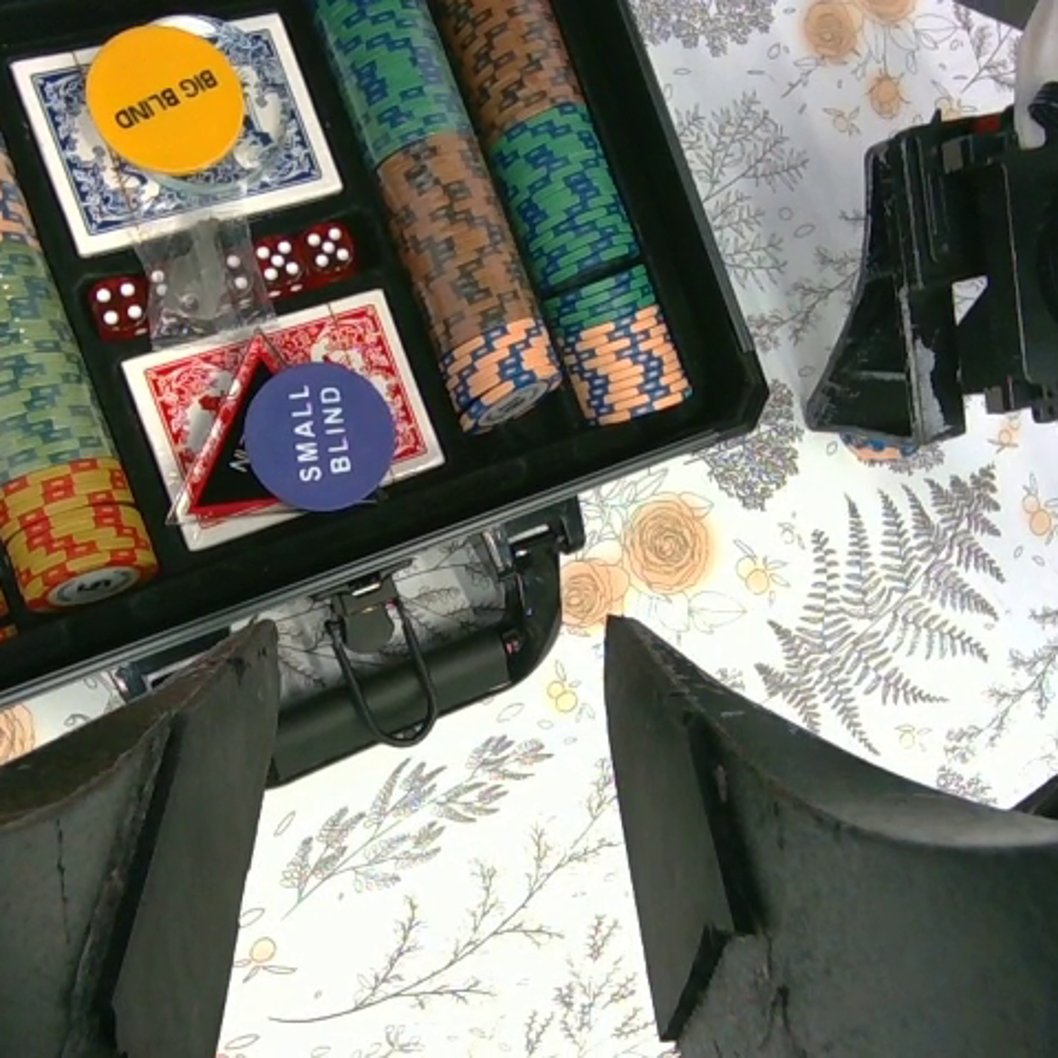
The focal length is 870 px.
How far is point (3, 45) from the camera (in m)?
0.270
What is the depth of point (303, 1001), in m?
0.300
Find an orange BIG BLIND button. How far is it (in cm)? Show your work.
Location: (164, 89)
Opposite edges: (87, 101), (243, 101)
Apparent size = 243 - 87 = 156 px
Physical size ≈ 4.8 cm
Depth = focal length · physical size / apparent size = 870 · 4.8 / 156 = 26.8 cm
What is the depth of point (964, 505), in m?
0.389
